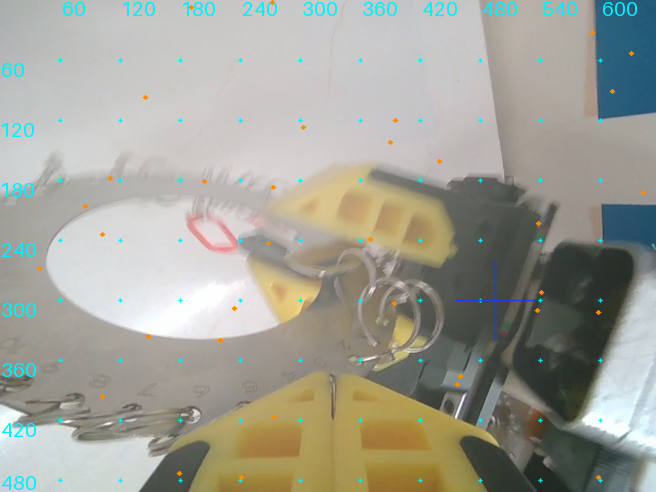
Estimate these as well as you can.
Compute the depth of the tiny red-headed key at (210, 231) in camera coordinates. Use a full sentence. Along the camera's viewing axis, the tiny red-headed key at (210, 231) is 31.7 cm out.
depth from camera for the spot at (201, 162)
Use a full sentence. Looking through the camera, the spot at (201, 162) is about 30.7 cm away.
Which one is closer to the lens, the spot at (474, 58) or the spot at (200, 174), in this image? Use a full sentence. Between the spot at (474, 58) and the spot at (200, 174), the lens is nearest to the spot at (200, 174).
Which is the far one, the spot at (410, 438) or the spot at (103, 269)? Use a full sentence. Seen from the camera, of the spot at (410, 438) and the spot at (103, 269) the further one is the spot at (103, 269).
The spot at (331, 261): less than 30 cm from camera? Yes
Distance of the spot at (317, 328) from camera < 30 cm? Yes
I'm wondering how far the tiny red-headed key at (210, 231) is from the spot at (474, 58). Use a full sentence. The distance separating the spot at (474, 58) and the tiny red-headed key at (210, 231) is roughly 44.2 cm.
